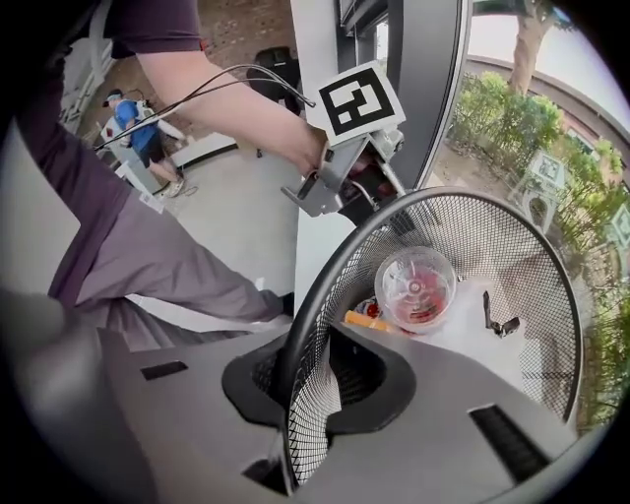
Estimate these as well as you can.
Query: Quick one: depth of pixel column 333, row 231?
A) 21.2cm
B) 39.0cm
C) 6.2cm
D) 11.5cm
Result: B
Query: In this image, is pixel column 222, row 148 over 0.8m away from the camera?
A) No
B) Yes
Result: B
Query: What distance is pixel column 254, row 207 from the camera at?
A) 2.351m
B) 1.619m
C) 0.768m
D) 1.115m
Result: D
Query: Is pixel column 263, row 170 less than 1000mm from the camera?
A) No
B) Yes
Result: A
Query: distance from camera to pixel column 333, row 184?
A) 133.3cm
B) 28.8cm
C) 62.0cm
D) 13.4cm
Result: D
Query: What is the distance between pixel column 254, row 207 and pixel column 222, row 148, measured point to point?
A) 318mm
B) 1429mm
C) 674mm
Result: B
